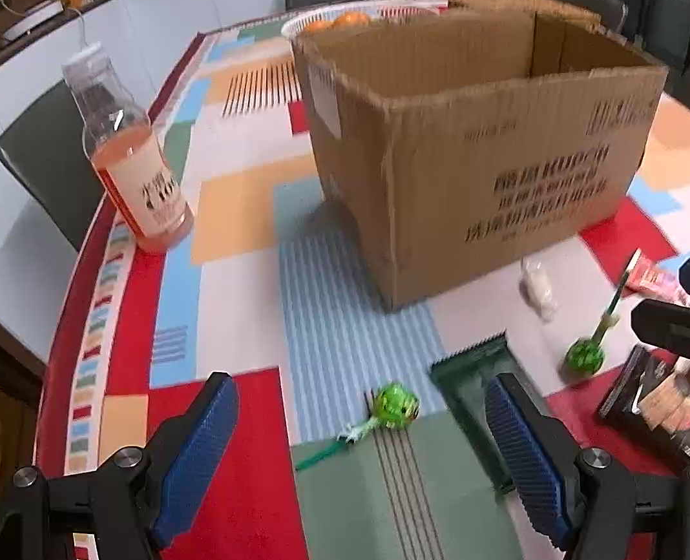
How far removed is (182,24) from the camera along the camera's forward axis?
1.534 metres

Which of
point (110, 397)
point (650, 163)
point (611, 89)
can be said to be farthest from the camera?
point (650, 163)

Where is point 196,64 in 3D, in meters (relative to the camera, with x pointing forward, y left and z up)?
(0.737, 0.332, 0.469)

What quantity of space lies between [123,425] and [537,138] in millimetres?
321

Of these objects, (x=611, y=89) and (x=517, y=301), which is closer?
(x=611, y=89)

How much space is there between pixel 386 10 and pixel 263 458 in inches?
29.05

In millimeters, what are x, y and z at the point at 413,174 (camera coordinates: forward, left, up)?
(181, -32, 50)

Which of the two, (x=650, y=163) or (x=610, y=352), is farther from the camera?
(x=650, y=163)

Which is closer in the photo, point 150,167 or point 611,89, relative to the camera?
point 611,89

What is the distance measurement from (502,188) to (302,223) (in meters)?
0.182

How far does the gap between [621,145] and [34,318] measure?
1146 mm

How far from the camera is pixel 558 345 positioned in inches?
9.24

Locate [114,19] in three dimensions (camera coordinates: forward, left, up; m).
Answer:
(1.265, 1.046, 1.152)

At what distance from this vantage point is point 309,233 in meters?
0.333

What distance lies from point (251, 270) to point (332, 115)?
0.150m

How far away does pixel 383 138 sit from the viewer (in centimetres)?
16.4

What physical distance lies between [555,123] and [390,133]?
0.337ft

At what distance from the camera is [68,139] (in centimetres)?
63.5

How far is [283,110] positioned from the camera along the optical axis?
49.1 centimetres

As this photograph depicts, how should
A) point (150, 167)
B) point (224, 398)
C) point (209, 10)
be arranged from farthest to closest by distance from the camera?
point (209, 10) → point (150, 167) → point (224, 398)

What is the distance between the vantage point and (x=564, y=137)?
0.196 meters

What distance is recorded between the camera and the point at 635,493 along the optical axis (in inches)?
2.24

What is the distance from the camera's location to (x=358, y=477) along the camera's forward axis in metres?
0.204
